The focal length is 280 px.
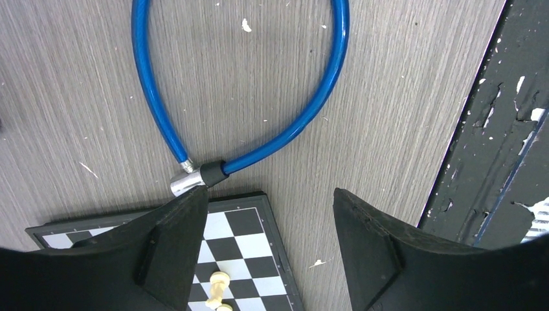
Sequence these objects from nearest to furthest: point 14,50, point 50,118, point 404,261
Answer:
point 404,261 → point 14,50 → point 50,118

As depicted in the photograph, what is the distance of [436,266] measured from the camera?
5.6cm

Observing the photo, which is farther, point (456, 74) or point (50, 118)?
point (50, 118)

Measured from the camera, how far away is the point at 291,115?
0.855 ft

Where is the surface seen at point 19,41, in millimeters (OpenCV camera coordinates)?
(-233, -104, 254)

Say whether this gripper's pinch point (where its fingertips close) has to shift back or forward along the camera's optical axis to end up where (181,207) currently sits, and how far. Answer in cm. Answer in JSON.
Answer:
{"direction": "back", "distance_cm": 4.0}

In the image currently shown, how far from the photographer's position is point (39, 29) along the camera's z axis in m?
0.25

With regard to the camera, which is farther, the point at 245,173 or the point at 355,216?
the point at 245,173

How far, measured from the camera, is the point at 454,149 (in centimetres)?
26.0

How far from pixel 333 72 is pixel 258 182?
136 millimetres

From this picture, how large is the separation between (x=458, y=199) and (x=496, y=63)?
134 mm

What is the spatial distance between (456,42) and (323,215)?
0.664 ft

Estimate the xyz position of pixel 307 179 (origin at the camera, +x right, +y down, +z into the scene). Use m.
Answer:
(0.035, 0.025, 0.293)

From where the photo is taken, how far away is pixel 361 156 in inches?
10.77

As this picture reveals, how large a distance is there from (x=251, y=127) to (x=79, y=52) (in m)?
0.17

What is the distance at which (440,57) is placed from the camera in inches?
8.82

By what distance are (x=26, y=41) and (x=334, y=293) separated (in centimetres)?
44.0

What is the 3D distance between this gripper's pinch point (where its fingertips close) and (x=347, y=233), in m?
0.05

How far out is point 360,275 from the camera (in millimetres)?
103

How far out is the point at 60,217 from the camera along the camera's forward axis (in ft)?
1.18

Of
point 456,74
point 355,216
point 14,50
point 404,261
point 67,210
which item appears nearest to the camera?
point 404,261

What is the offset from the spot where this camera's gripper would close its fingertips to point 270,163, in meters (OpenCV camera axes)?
(0.000, -0.011, 0.139)

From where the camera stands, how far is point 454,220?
296 mm

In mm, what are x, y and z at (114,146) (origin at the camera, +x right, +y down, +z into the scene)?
(-171, -11, 298)

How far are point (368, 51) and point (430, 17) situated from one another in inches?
1.96

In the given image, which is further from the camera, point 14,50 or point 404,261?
point 14,50

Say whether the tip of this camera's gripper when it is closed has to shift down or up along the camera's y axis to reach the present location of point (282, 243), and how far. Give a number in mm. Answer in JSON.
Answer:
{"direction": "down", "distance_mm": 80}
